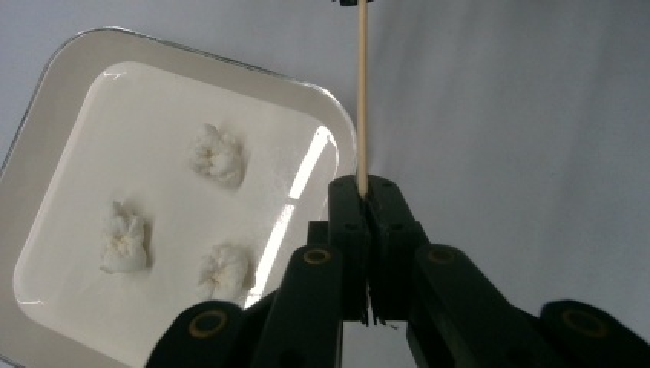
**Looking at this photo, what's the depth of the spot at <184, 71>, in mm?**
158 mm

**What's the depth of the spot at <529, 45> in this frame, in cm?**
14.4 cm

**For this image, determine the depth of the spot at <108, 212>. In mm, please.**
144 mm

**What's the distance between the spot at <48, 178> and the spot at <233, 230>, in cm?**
9.9 cm

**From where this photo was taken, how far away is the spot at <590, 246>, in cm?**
13.2 cm

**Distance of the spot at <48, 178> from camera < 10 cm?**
no

